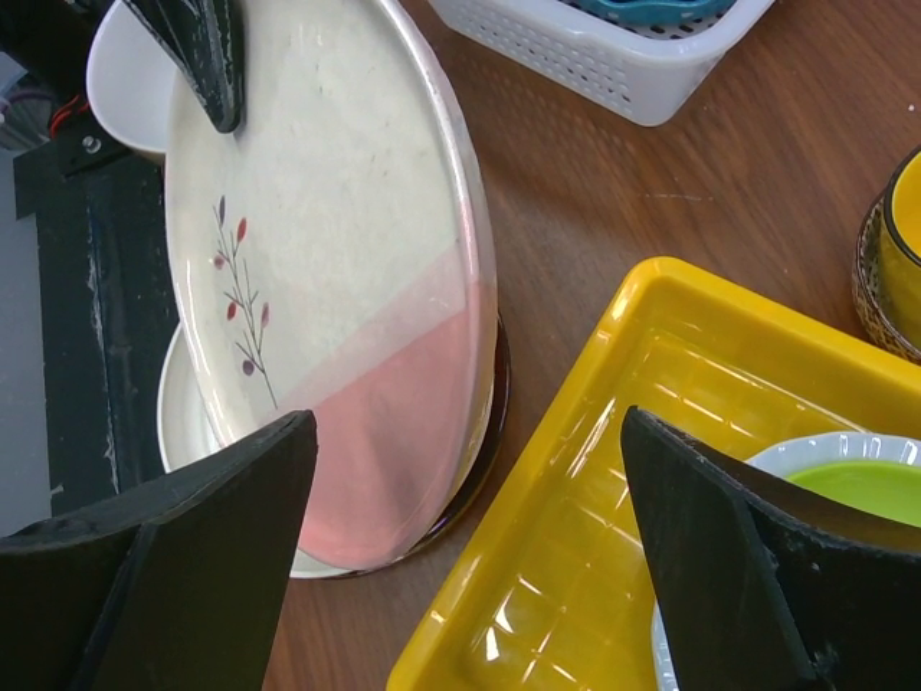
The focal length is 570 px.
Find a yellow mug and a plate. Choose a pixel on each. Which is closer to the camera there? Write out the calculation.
Yellow mug: pixel (900, 238), depth: about 22.2 cm
Plate: pixel (331, 236), depth: about 17.9 cm
Compare the depths: 17.9 < 22.2
Closer: plate
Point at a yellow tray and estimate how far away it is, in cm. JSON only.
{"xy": [541, 605], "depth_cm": 29.3}
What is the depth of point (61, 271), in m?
0.428
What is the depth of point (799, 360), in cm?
26.4
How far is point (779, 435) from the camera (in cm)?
29.3
